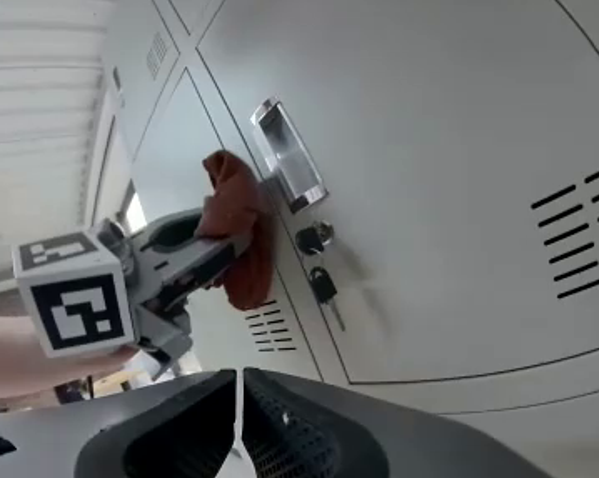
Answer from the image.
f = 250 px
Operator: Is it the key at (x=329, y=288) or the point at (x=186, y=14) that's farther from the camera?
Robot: The point at (x=186, y=14).
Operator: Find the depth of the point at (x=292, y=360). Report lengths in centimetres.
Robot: Around 26.1 centimetres.
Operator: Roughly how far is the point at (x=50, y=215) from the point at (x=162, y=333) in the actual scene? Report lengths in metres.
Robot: Around 3.216 metres.
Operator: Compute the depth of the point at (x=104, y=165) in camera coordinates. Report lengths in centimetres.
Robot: Around 176.7 centimetres.
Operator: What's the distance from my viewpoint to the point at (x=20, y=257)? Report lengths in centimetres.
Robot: Around 9.9 centimetres.
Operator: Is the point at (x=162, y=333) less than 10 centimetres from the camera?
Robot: No.
